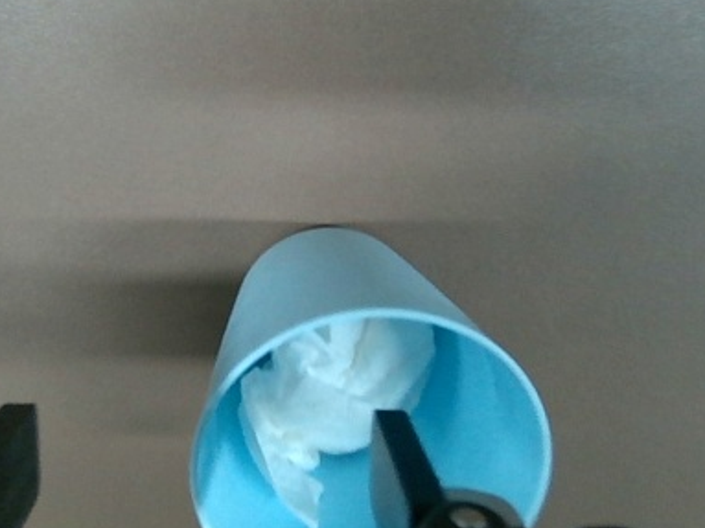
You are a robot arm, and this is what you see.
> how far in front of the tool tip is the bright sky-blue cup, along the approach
1.1 cm
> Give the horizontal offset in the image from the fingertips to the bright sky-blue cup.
right: 6.8 cm
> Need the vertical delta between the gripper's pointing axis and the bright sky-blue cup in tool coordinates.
up: 0.3 cm
